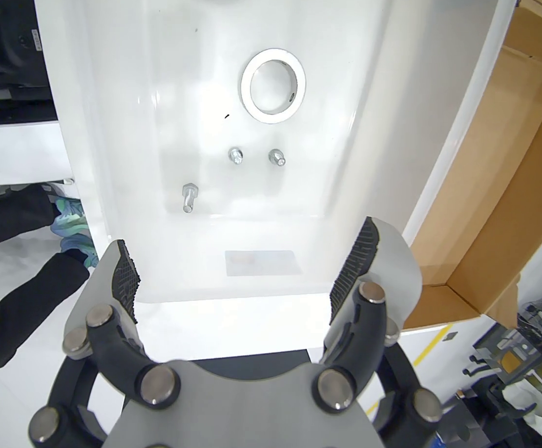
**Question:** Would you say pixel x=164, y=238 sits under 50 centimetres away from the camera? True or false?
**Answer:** true

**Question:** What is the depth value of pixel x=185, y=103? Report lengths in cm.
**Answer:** 18 centimetres

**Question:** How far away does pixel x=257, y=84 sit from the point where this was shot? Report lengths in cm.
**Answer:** 18 centimetres

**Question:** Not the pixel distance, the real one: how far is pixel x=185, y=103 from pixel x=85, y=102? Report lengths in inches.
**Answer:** 4 inches

